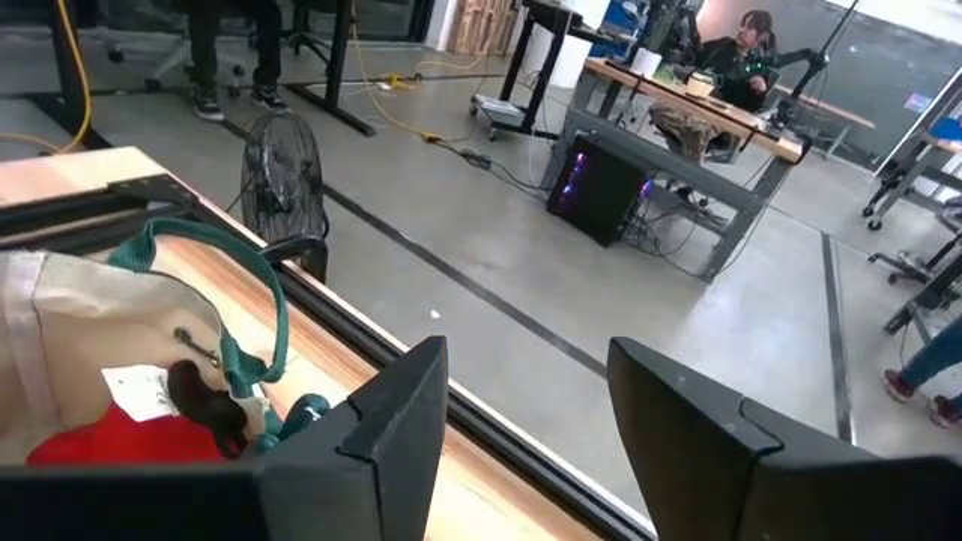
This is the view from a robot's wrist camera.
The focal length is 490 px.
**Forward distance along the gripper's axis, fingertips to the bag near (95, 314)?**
0.143m.

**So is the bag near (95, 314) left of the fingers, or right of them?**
The answer is left.

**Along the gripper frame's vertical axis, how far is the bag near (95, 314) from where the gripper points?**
It's 0.060m down in the gripper's frame.

